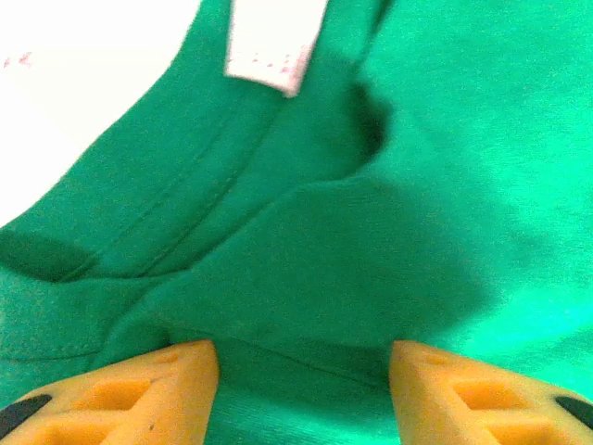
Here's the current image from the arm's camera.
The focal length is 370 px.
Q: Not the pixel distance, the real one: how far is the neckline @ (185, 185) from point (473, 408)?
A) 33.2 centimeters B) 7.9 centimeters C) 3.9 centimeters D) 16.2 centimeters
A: B)
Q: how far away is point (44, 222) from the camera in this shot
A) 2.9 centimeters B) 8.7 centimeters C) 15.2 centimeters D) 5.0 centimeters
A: B)
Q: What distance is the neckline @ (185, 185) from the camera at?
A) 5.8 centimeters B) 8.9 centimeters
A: B)
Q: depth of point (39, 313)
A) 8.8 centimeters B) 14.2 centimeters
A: A)
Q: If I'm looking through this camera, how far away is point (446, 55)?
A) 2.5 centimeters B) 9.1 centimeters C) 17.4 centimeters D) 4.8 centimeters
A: B)
